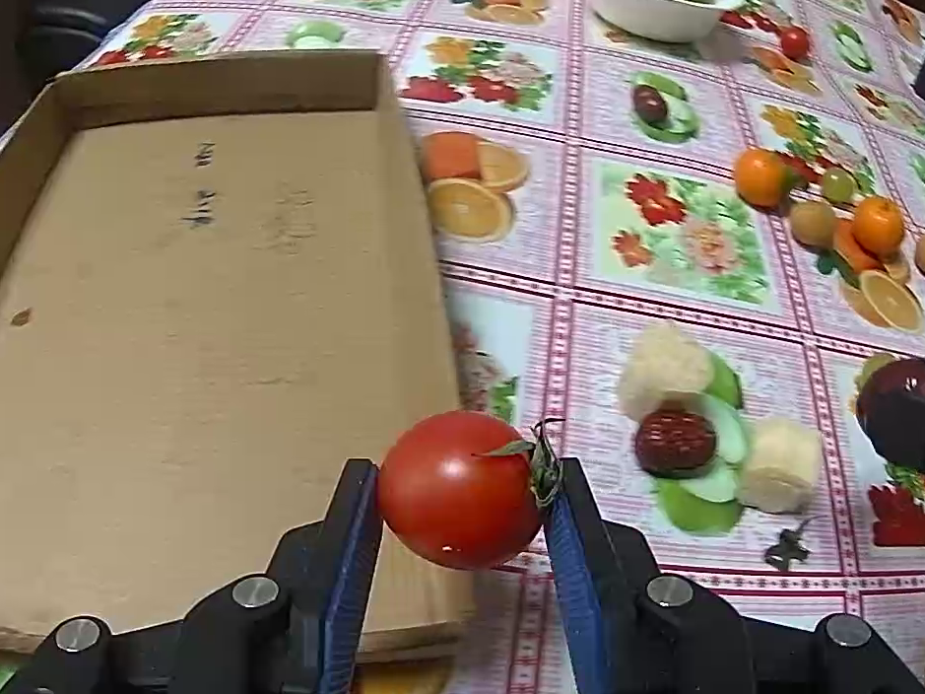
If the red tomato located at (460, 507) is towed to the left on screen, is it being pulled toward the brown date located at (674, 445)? no
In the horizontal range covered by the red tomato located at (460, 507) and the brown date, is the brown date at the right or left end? right
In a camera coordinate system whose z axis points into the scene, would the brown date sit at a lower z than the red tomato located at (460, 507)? no
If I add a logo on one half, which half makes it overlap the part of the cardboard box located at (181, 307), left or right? left
